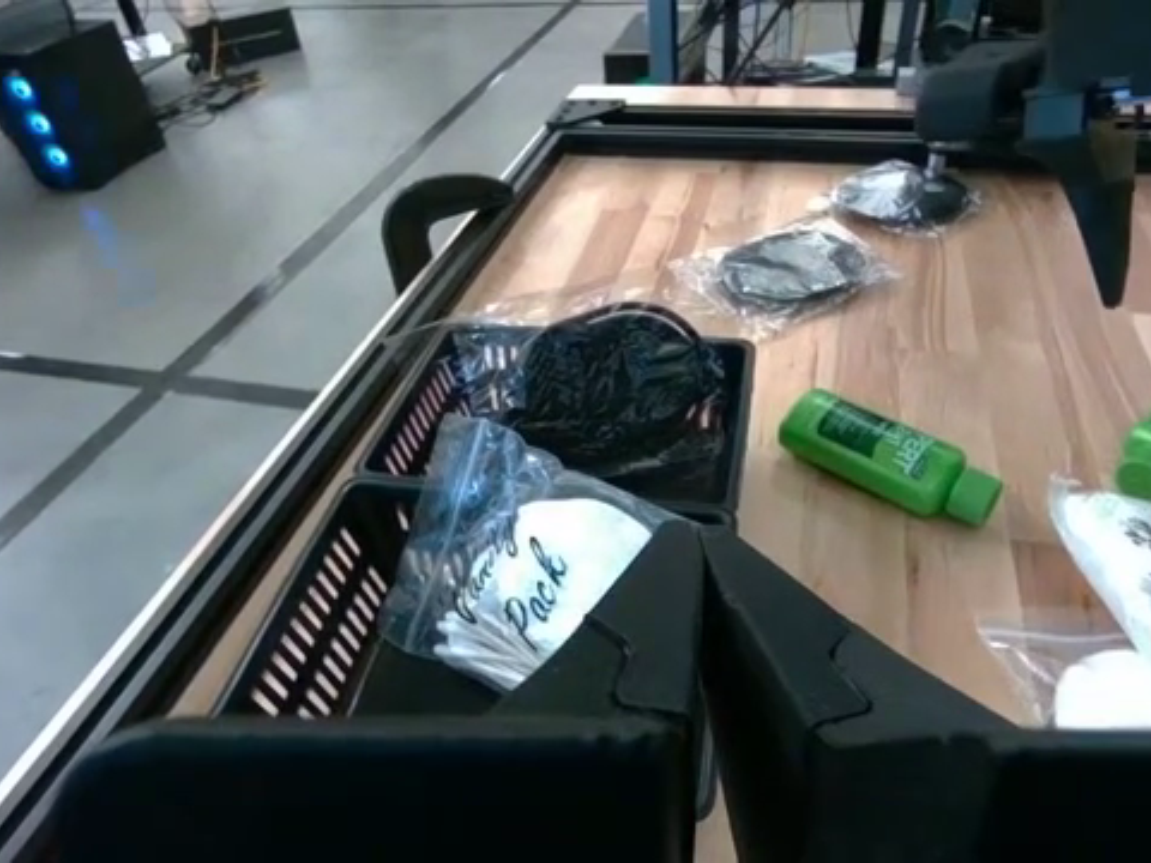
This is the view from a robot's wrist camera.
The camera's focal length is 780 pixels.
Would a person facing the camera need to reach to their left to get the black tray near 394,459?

No.

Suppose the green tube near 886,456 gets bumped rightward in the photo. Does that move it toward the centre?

No.

